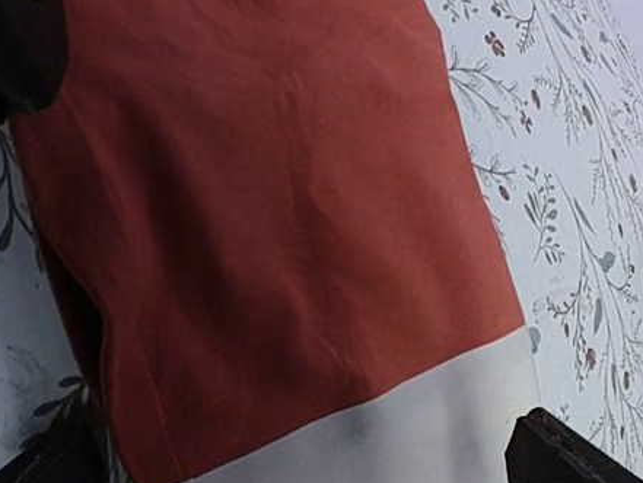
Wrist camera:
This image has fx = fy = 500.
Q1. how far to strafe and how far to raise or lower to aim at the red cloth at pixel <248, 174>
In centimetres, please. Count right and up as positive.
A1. (-1.4, 3.5)

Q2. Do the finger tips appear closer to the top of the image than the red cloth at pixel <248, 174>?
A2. no

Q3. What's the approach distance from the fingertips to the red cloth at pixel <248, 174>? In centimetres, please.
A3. 6.0

